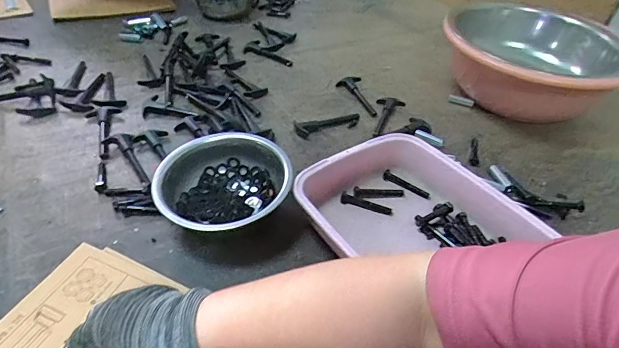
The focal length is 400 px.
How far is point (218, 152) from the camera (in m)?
0.490
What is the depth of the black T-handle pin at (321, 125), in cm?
72.8
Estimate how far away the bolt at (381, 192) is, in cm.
58.6
